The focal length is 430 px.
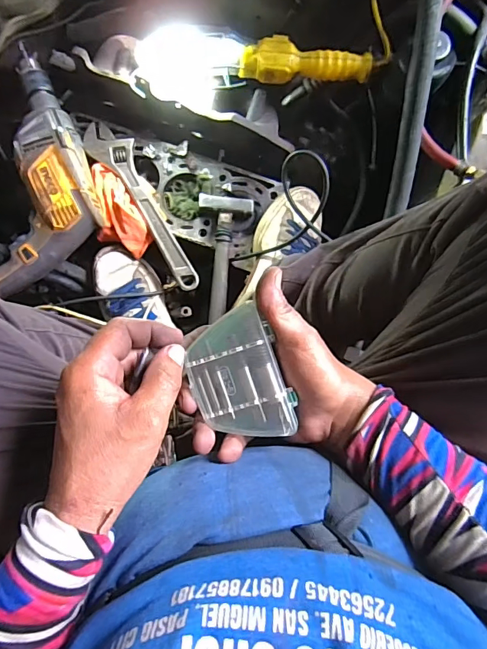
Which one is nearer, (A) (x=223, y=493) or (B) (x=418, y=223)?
(A) (x=223, y=493)

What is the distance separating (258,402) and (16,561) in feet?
0.577

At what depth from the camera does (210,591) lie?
22.4 centimetres

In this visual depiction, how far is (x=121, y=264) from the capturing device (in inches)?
26.23

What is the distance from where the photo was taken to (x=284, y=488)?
288mm

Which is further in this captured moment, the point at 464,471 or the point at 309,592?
the point at 464,471

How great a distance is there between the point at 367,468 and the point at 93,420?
19.3 cm

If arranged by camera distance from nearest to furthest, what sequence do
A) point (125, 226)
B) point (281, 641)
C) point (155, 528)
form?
point (281, 641) → point (155, 528) → point (125, 226)

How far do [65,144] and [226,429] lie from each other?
486 millimetres

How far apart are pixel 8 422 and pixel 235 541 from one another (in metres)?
0.194

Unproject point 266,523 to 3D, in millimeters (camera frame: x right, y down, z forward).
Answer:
(14, 124, 267)

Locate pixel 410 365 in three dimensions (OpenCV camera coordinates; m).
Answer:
(0.125, 0.031, 0.319)

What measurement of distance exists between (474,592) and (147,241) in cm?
57.0

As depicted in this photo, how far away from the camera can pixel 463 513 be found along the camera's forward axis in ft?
0.898

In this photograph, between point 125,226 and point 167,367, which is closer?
point 167,367

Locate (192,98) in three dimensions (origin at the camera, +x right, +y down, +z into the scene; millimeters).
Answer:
(-74, -327, 618)

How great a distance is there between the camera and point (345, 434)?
0.319 m

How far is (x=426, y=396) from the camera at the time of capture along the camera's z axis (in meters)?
0.316

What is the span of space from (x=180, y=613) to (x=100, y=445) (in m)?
0.096

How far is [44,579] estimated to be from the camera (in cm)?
23.3

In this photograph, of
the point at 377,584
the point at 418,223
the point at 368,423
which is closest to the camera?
the point at 377,584

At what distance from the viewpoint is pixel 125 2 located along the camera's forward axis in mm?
728

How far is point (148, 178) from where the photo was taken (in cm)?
69.2
